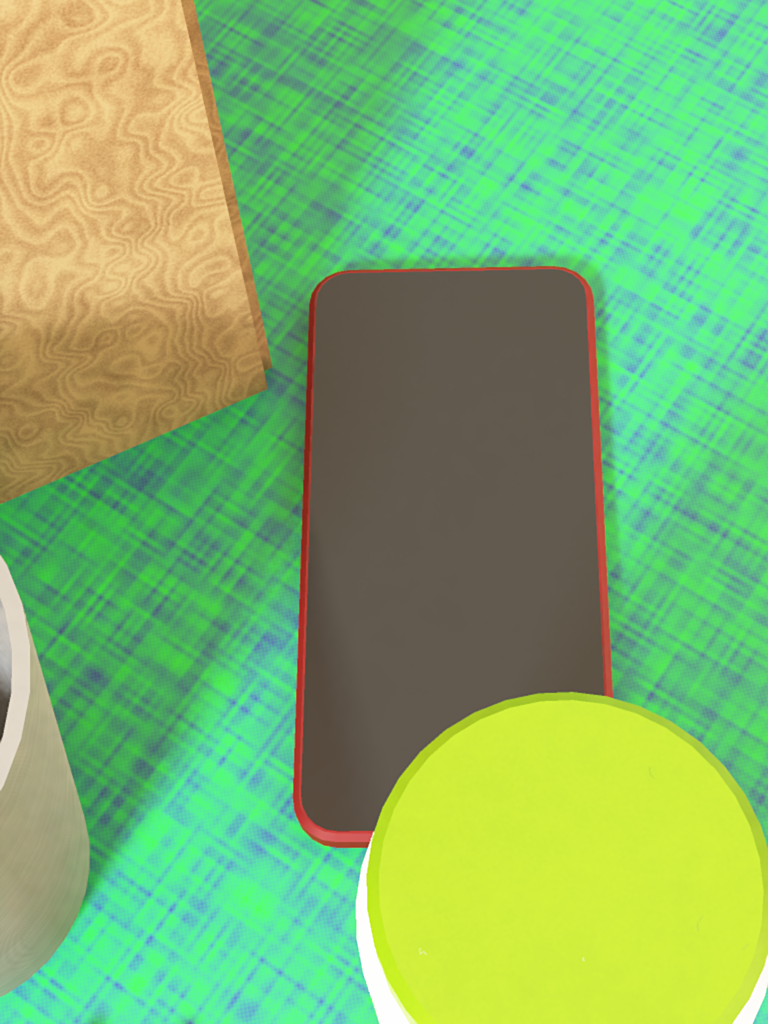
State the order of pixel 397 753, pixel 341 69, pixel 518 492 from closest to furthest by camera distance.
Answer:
pixel 397 753
pixel 518 492
pixel 341 69

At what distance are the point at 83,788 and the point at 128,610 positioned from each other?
0.044m

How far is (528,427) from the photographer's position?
0.421 meters

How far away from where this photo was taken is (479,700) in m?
0.392

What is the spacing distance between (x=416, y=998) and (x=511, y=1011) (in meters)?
0.014

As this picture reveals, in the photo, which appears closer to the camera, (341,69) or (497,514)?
(497,514)

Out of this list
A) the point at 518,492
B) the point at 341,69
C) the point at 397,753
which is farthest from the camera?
the point at 341,69

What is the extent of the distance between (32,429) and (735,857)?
21.2 cm

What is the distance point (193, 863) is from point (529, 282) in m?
0.164

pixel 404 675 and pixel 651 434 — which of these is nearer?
pixel 404 675

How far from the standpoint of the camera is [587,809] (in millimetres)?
261

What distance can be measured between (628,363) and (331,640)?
105mm

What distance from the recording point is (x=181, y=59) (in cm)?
32.5

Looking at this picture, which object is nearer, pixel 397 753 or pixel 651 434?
pixel 397 753

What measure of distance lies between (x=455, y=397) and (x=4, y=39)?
0.158 meters

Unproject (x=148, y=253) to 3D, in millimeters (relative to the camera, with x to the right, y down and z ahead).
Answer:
(-50, -54, 370)

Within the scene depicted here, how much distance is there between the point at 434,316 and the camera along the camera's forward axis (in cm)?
43.6

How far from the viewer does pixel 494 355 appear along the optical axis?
0.430 meters

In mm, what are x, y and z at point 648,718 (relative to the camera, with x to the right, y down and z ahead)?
(40, 31, 267)

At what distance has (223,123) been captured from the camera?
0.475 m

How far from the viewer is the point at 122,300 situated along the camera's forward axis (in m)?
0.380

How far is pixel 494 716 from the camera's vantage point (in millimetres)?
268

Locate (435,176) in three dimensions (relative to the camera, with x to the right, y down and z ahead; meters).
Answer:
(0.014, -0.088, 0.464)
